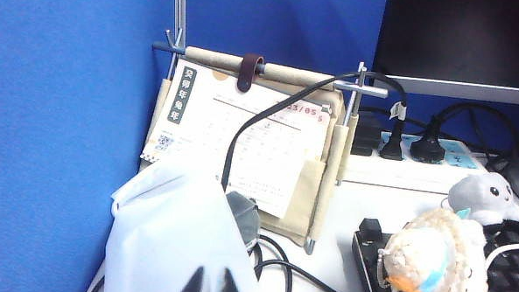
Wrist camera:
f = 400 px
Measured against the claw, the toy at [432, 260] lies right.
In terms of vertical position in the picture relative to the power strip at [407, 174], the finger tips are further down.
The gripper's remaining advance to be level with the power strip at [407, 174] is 31.5 cm.
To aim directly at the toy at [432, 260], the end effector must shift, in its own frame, down.
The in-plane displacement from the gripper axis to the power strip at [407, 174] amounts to 18.9 cm to the right and 21.1 cm down.
